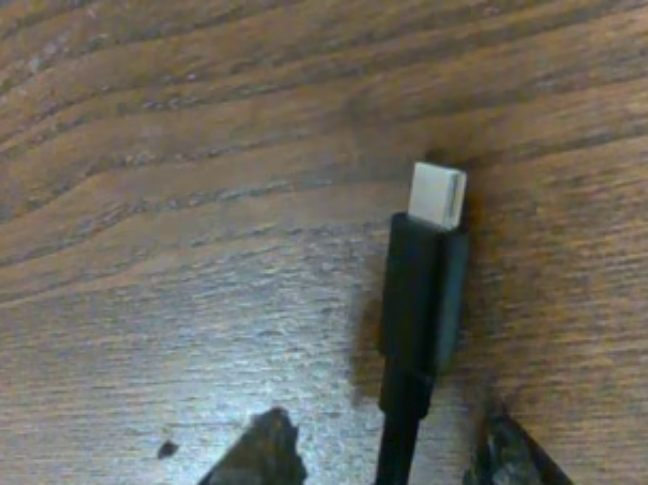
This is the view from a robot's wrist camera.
Please give distance of the spot at pixel x=486, y=293 from the spot at pixel x=477, y=357. Measure in centimeters.
1.0
From where this photo was taken, how far away is the spot at pixel x=486, y=293? Measure in centimeters.
9.3
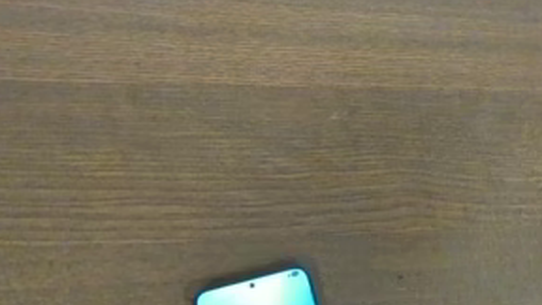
Please give distance of the spot at pixel x=409, y=164 from the spot at pixel x=290, y=149. Measure in centimeters.
8.8
From where this photo was taken, how far away is the spot at pixel x=207, y=44? Measure in centimeters.
43.0
